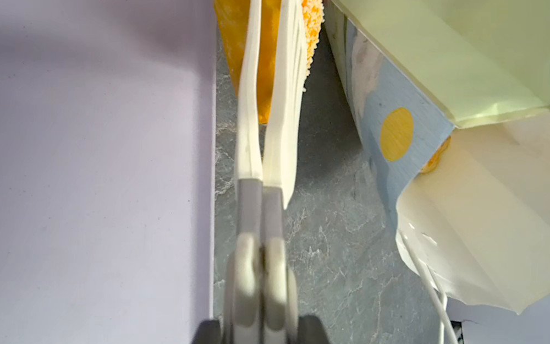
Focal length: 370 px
Input: Is the spot at x=511, y=64 in excess of 3.6 inches from the lens? (yes/no)
Output: yes
Input: How far does the spot at x=396, y=178 sit from the spot at x=23, y=26?
Output: roughly 8.1 inches
Input: What's the range from the camera to the spot at x=527, y=181?
Output: roughly 13.1 inches
Input: Give me the range from the camera to the spot at x=23, y=26.
Output: roughly 6.1 inches
Input: Is the spot at x=322, y=313 or is the spot at x=312, y=326 the farther one from the camera?
Output: the spot at x=322, y=313
Input: does the spot at x=336, y=226 sit further than 20 inches away from the lens
(yes/no)
Output: no
Input: What's the distance from my viewpoint to the spot at x=396, y=178?
Output: roughly 8.9 inches
